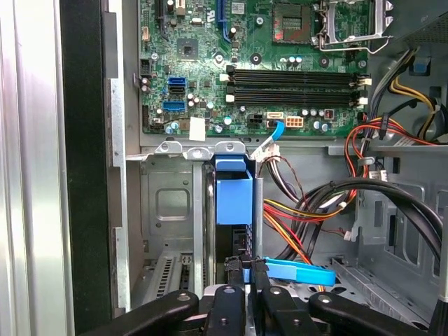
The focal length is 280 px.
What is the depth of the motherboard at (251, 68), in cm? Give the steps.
Actual size ≈ 24.6 cm
Opposite edges: (140, 68), (366, 68)
Size in the image = 366 − 140 = 226 px
Distance from the camera = focal length × actual size ÷ size in the image = 280 × 24.6 ÷ 226 = 30.5 cm
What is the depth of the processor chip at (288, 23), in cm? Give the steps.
Actual size ≈ 4.2 cm
Opposite edges: (273, 23), (310, 24)
Size in the image = √((310 − 273)² + (24 − 23)²) = 37 px
Distance from the camera = focal length × actual size ÷ size in the image = 280 × 4.2 ÷ 37 = 31.8 cm
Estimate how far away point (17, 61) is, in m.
0.294
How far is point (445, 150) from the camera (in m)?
0.205
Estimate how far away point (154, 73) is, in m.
0.288
